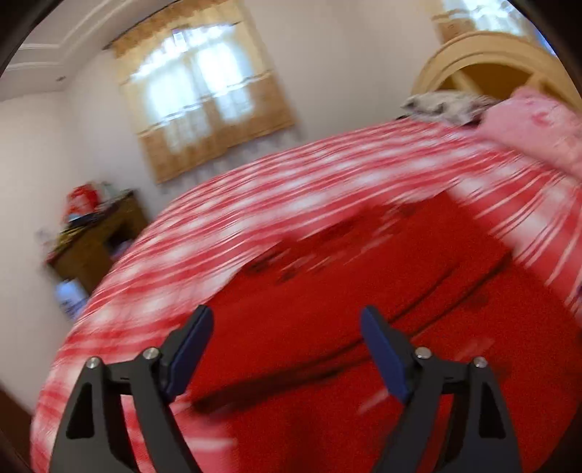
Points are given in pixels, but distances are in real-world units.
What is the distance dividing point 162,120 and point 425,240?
7.517ft

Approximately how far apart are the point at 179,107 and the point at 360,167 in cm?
192.4

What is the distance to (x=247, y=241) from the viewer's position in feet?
1.384

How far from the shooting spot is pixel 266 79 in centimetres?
155.7

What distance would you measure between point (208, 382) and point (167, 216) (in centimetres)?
89.4

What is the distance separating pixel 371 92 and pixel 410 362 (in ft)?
7.863

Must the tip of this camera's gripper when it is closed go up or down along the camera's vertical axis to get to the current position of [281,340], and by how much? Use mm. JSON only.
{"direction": "down", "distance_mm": 56}

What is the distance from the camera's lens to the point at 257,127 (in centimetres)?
179.1

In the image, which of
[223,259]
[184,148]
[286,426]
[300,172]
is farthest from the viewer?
[184,148]

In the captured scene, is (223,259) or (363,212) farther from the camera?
(223,259)

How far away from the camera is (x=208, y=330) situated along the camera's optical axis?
0.102 metres

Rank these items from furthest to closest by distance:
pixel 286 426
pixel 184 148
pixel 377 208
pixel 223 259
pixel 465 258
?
pixel 184 148 → pixel 223 259 → pixel 377 208 → pixel 465 258 → pixel 286 426

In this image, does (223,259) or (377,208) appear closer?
(377,208)

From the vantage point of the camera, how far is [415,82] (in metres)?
1.077

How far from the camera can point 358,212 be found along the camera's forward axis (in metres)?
0.357

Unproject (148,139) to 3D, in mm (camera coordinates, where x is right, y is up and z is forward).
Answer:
(-1334, 1074, 1701)

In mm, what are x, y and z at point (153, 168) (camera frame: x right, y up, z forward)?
(-1318, 801, 1855)

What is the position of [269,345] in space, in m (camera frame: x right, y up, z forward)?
(-0.015, -0.097, 0.205)

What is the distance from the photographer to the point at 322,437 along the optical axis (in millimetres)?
119

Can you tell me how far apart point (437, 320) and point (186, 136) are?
7.266ft

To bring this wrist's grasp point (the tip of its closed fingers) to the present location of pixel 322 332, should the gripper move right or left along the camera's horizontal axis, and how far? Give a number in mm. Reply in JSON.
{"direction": "right", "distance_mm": 36}

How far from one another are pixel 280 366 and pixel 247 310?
0.308ft

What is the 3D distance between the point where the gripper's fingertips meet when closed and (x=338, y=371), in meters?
0.089

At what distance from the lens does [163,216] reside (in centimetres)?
94.6

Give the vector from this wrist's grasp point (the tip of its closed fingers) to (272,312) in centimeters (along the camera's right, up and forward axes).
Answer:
(-1.3, -3.8, 11.2)

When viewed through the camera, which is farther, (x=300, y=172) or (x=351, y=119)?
(x=351, y=119)

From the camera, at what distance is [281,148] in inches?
77.11
